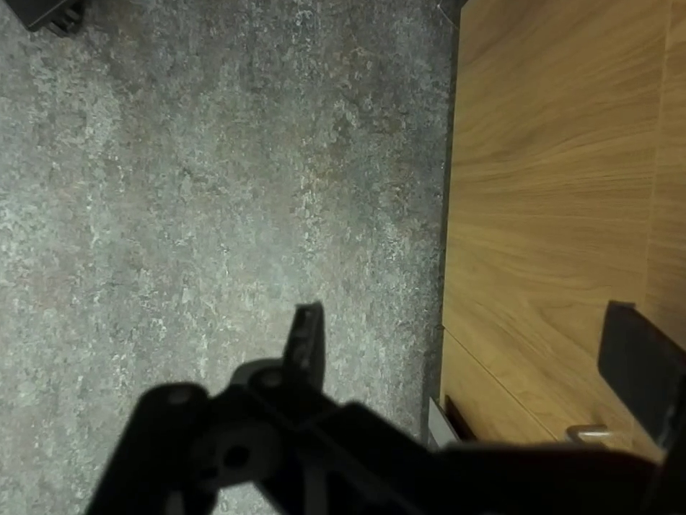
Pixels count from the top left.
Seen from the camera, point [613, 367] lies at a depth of one hundred fifty-one millimetres.
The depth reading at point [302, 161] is eight hundred fifty-two millimetres.
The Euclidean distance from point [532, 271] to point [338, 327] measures four hundred fifty-six millimetres.
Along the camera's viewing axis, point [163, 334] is eight hundred sixty-nine millimetres out.
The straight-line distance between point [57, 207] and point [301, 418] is eight hundred seventy-one millimetres.
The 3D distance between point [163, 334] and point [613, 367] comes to eight hundred thirteen millimetres.
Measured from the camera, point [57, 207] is eight hundred forty-four millimetres away.
